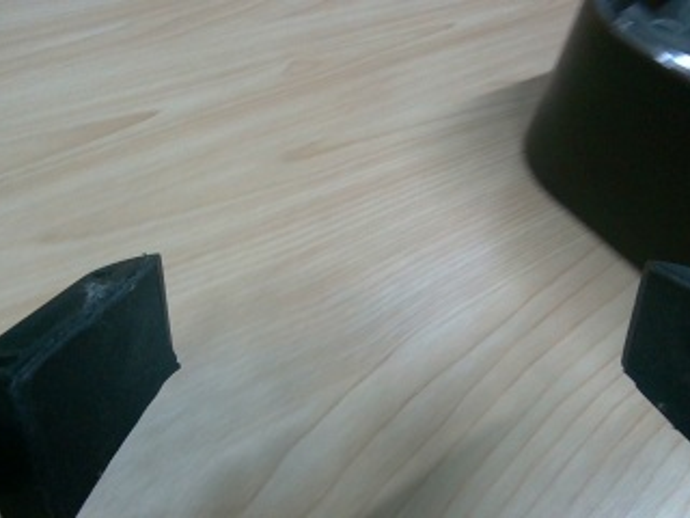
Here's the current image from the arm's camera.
[request] Give an estimate of the distance between the spot at pixel column 438, row 234 and the spot at pixel column 171, row 296.
[A] 19.6 centimetres [B] 2.2 centimetres [C] 4.6 centimetres [D] 9.4 centimetres
[reply] D
[request] How far off is the spot at pixel column 203, row 409 from the spot at pixel column 594, row 305?
[A] 12.8 centimetres [B] 8.9 centimetres
[reply] A
[request] What's the depth of the spot at pixel column 171, row 296 in this frame?
[A] 9.4 centimetres [B] 14.9 centimetres
[reply] B
